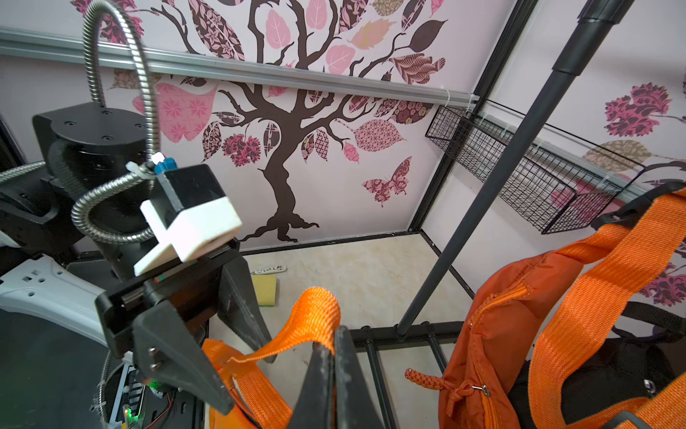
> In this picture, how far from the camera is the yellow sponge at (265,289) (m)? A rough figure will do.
0.59 m
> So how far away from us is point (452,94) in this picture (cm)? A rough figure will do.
62 cm
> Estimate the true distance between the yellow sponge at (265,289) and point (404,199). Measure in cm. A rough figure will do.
54 cm
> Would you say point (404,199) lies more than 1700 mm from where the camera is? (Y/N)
N
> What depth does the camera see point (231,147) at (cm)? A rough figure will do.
56 cm
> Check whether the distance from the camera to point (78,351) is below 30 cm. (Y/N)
N
